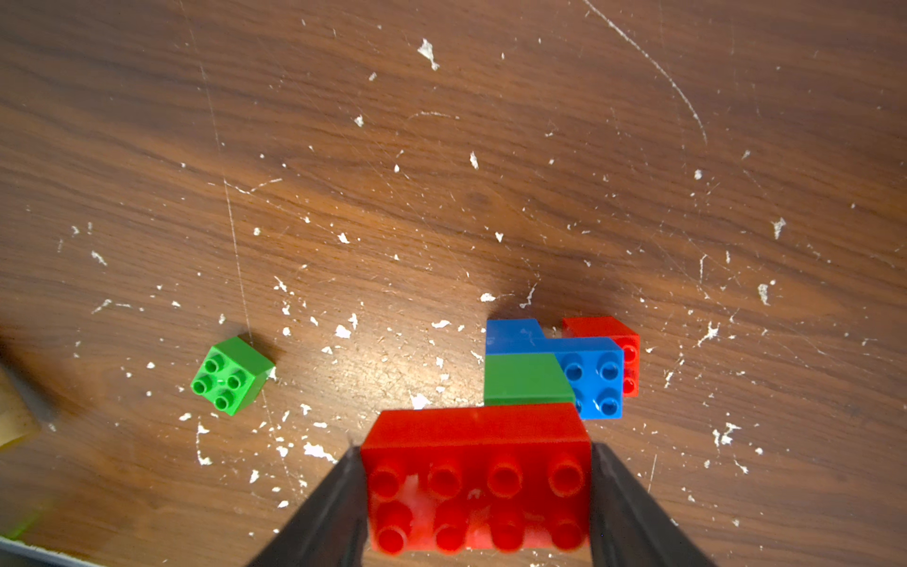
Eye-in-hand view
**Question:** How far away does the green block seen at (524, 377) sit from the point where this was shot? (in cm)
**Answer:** Estimated at 12.1 cm.

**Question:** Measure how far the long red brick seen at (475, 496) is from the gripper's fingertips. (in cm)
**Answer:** Around 1.2 cm, I'd say.

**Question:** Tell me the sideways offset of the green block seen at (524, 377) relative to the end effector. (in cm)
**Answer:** It's 2.1 cm right.

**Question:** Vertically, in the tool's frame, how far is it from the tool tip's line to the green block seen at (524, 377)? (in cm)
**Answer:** Moving 0.4 cm up aligns it.

